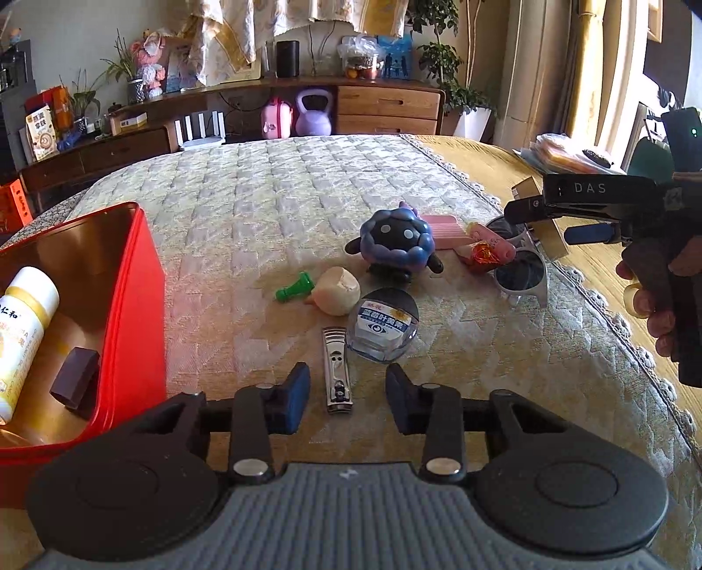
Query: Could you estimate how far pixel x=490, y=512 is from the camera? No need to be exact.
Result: 4 cm
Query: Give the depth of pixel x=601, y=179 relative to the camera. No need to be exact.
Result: 15 cm
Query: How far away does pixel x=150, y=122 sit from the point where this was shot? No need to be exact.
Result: 131 cm
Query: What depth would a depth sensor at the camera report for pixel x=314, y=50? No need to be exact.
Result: 141 cm
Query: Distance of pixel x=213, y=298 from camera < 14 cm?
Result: no
